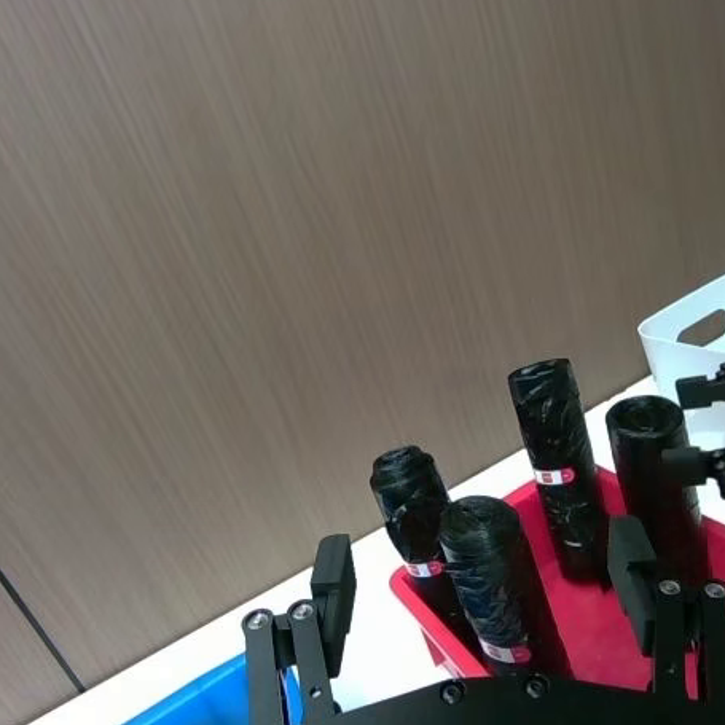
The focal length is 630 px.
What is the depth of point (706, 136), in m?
0.713
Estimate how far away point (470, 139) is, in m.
0.584
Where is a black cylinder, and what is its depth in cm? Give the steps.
Location: (493, 571)
Edge pixels: (462, 605), (539, 578)
Size in the image = √((539 - 462)² + (605 - 578)²) = 82 px
Physical size ≈ 4.0 cm
Depth = focal length × physical size / size in the image = 630 × 4.0 / 82 = 30.7 cm
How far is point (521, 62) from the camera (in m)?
0.593
